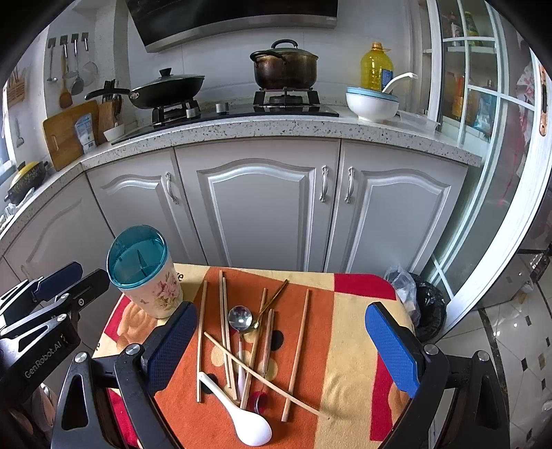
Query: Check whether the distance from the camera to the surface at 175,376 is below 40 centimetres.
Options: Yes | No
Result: Yes
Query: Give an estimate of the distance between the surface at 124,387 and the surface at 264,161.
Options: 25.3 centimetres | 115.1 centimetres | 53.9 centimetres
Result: 53.9 centimetres
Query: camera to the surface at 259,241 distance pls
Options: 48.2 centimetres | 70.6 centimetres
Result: 70.6 centimetres
